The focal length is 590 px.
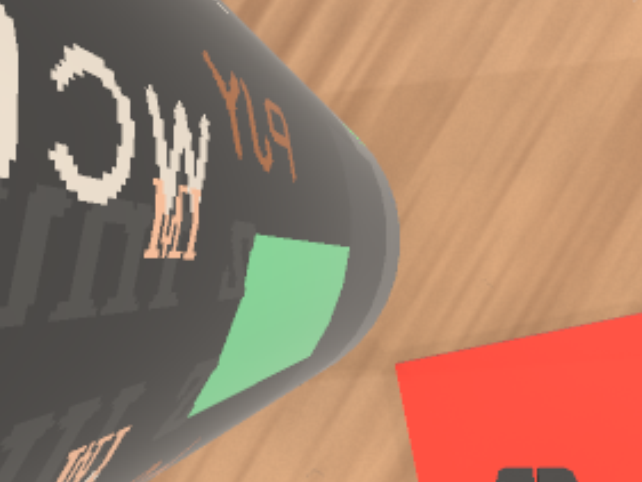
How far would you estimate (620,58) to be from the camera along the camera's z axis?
0.408 ft

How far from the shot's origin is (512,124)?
0.131 metres

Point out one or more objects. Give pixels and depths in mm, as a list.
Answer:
- tile (554, 419): 123 mm

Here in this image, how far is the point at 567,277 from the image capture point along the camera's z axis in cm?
12.6

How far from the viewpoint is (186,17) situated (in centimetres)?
4.8

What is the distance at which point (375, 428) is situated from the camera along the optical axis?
0.137 meters

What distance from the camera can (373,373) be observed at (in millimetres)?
138
